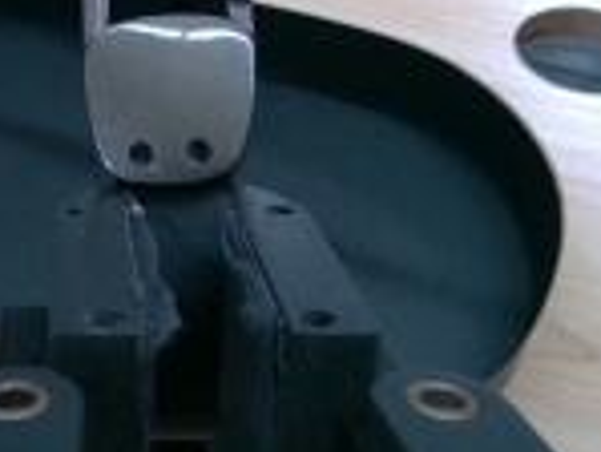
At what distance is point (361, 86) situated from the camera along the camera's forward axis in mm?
322

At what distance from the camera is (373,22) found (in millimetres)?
363

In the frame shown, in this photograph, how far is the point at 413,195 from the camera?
0.302m

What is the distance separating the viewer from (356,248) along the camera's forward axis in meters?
0.288

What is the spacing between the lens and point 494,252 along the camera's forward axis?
0.289m

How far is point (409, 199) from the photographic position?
0.986 ft

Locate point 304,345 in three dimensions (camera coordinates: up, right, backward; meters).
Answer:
(-0.010, 0.000, -0.073)

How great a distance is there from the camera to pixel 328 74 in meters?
0.325

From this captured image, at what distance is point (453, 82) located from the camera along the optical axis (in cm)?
30.0

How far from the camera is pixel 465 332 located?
27.2 centimetres
